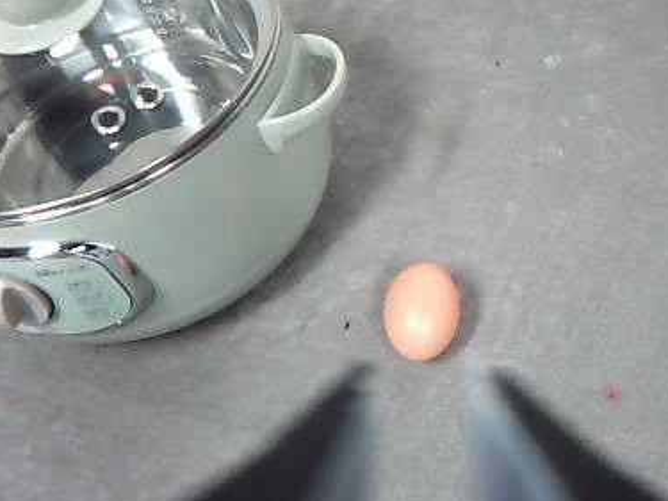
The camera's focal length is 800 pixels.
Q: how much to nudge the hand left or right for the lid
[A] left 222 millimetres [B] right 222 millimetres
A: [A]
Q: From this vantage point, how far off is the lid?
[A] 499 millimetres [B] 960 millimetres [C] 1847 millimetres
A: [A]
Q: Side offset from my fingertips to the egg?
A: left 6 millimetres
Q: What is the remaining forward travel for the fingers to reach the pot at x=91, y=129?
[A] 771 millimetres [B] 385 millimetres [C] 1541 millimetres
A: [B]
Q: What side-to-side motion aligns the claw with the pot?
[A] left 218 millimetres [B] right 218 millimetres
A: [A]
Q: Along the tool's pointing axis, how far past the tip is the egg?
[A] 572 millimetres [B] 276 millimetres [C] 1187 millimetres [D] 2462 millimetres
A: [B]
